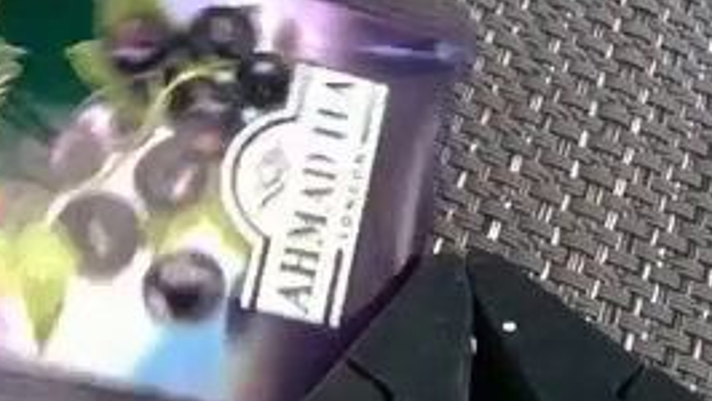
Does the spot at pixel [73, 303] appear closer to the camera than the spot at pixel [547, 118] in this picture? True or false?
true
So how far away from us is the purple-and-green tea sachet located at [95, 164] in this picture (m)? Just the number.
0.099
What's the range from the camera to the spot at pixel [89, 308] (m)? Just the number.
0.095
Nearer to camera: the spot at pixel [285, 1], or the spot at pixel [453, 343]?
spot at pixel [453, 343]
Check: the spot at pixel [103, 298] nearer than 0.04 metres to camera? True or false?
false
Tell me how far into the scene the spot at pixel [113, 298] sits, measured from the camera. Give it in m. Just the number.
0.095
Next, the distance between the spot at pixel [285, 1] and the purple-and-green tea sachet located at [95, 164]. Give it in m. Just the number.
0.032
